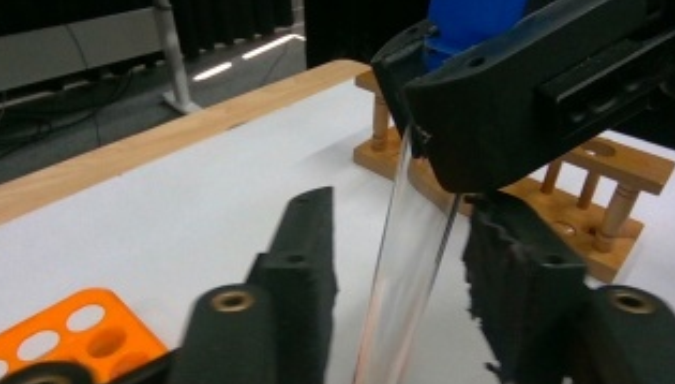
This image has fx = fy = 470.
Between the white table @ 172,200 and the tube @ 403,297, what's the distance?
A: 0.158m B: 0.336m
B
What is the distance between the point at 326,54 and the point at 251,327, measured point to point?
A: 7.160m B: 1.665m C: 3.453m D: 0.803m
B
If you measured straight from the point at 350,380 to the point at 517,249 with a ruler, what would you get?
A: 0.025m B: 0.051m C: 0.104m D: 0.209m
D
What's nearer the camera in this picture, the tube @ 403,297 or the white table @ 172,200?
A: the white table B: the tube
B
